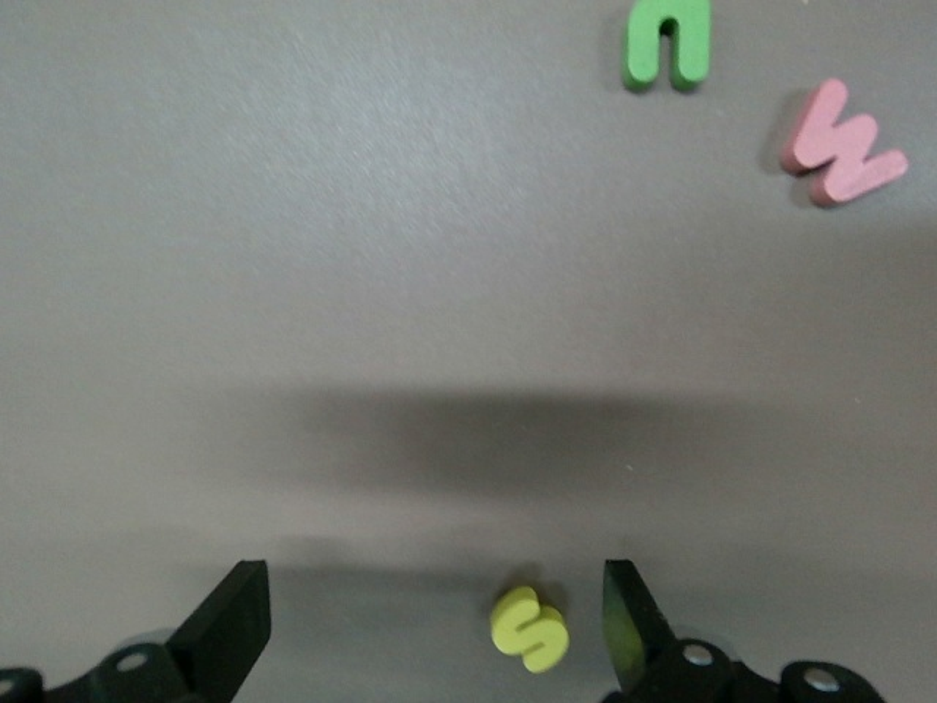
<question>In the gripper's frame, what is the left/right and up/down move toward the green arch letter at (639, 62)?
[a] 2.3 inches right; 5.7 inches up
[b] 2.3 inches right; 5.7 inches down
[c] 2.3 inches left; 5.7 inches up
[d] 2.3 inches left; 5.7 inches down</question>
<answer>[a] 2.3 inches right; 5.7 inches up</answer>
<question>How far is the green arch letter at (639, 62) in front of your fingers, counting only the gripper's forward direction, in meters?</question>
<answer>0.008 meters.</answer>
